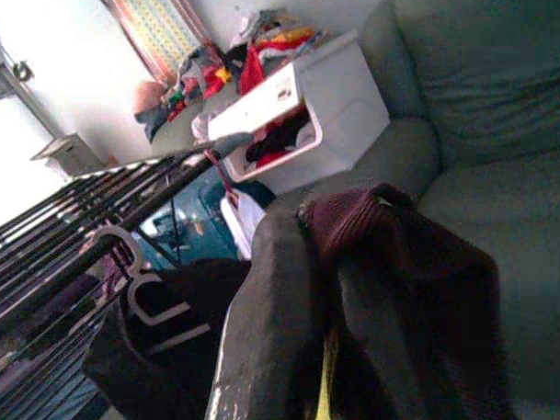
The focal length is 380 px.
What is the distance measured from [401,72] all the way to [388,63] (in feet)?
0.14

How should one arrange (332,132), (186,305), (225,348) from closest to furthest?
(225,348) → (186,305) → (332,132)

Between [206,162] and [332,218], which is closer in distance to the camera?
[332,218]

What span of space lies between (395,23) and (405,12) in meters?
0.04

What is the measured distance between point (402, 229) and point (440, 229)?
13mm

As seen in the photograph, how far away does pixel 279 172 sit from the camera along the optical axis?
3.083 feet

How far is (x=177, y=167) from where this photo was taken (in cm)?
60.3

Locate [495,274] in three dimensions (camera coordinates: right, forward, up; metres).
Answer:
(0.046, 0.079, -0.014)

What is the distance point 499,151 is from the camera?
86.9 cm

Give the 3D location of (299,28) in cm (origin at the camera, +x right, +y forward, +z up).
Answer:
(6.7, 128.0, 62.5)

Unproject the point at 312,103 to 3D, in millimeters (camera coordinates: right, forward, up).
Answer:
(71, 820, 235)

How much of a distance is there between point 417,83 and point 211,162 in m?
0.73

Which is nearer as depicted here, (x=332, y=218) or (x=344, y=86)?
(x=332, y=218)

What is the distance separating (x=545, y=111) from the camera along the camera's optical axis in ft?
2.65

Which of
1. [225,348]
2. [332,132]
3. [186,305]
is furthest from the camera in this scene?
[332,132]

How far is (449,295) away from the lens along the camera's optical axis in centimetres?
7.7

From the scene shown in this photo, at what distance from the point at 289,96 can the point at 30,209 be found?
0.62 m

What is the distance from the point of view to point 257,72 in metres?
1.31

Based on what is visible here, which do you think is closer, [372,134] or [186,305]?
[186,305]

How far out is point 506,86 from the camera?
0.84 meters

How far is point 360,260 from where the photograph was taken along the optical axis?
0.222ft

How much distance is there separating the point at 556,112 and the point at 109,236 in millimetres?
914

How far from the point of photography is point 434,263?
2.91 inches
